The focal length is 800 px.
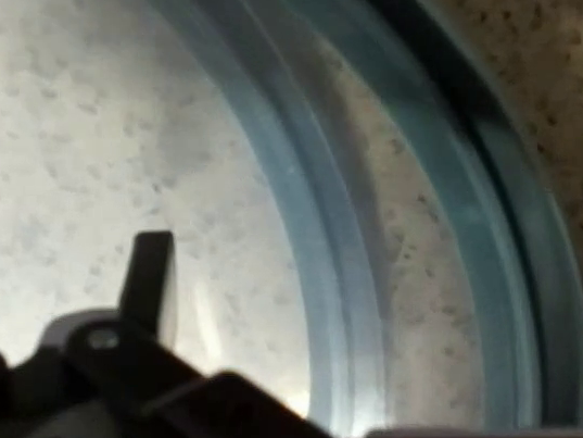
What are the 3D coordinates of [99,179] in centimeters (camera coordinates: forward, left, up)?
(18.8, 4.6, 0.9)

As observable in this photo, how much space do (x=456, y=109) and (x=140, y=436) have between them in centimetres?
10.2

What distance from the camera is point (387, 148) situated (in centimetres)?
18.2

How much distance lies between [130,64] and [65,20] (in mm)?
18

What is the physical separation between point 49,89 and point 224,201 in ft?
0.159

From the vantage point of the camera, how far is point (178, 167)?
0.610 feet

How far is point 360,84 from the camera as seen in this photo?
0.583 ft

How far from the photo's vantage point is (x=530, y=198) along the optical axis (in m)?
0.170

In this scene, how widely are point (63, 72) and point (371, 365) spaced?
0.102 meters

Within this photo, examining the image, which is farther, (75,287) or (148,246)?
(75,287)

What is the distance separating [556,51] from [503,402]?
82mm

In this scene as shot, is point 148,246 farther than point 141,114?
No

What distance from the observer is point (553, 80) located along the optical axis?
17.7cm

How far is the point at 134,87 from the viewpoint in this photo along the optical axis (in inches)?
7.12

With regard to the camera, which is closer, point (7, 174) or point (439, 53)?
point (439, 53)

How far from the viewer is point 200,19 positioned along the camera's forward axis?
0.574ft

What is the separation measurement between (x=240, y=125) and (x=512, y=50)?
6.2 centimetres

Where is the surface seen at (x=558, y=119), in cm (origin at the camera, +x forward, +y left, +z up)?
(17.9, -5.9, 2.2)

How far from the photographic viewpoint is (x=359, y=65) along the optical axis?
17.3 centimetres

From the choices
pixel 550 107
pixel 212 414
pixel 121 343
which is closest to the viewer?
pixel 212 414

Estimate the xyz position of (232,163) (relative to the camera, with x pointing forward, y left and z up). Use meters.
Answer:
(0.185, 0.014, 0.013)

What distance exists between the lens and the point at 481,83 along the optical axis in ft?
0.536

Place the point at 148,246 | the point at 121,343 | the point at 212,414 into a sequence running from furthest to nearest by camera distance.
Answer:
the point at 148,246, the point at 121,343, the point at 212,414
